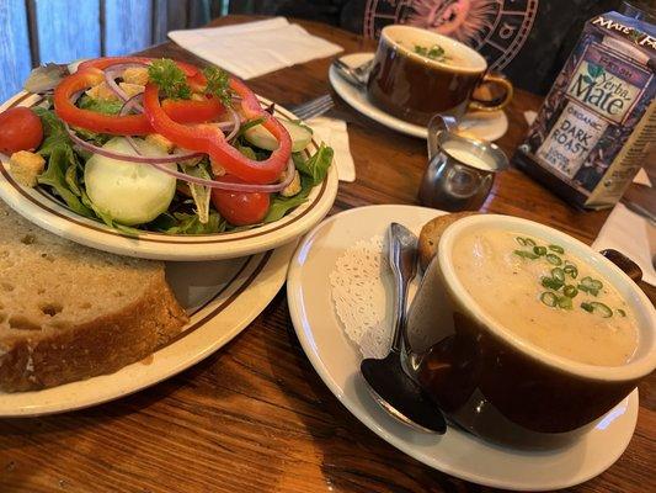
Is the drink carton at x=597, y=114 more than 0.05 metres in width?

Yes.

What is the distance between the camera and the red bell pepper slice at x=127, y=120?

18 inches.

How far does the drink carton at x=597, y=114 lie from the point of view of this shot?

25 inches.

